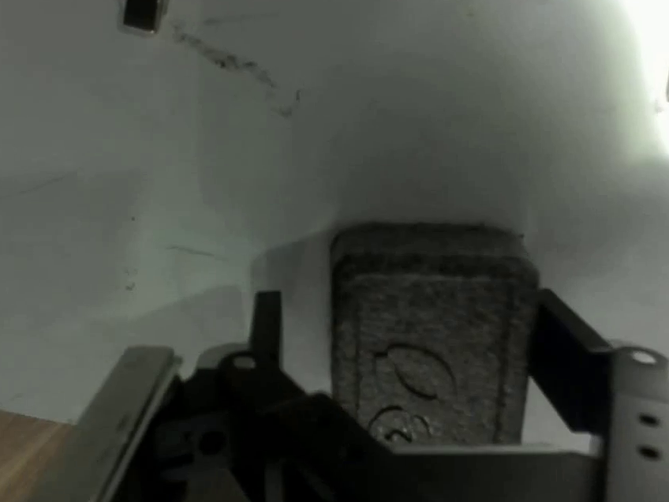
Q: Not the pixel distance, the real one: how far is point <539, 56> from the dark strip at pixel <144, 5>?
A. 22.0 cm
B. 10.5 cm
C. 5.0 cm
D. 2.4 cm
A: B
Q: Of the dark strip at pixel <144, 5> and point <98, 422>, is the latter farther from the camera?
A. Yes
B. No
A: B
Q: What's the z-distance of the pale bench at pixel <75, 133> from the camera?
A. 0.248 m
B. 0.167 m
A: B
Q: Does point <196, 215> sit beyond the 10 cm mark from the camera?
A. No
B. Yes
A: B
